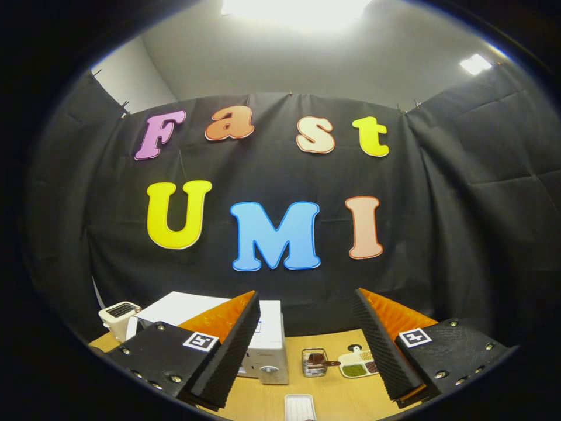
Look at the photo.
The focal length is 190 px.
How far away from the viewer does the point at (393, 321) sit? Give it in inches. 3.1 inches
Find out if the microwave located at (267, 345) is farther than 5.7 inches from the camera yep
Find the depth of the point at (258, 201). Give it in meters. 0.708 meters
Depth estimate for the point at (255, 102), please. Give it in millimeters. 777 millimeters
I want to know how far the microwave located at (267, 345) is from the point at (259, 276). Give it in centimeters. 36.8 centimeters
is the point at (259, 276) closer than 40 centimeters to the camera nope
